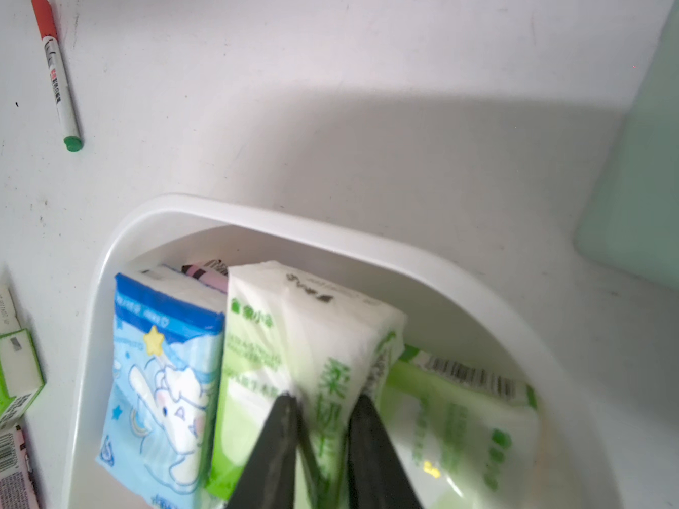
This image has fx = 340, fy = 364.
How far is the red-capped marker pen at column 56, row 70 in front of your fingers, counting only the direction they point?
217mm.
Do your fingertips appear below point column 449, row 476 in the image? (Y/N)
N.
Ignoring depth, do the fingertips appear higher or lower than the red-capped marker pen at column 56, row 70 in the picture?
Lower.
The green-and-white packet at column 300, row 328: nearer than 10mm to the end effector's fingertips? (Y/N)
N.
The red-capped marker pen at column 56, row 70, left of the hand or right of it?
Left.
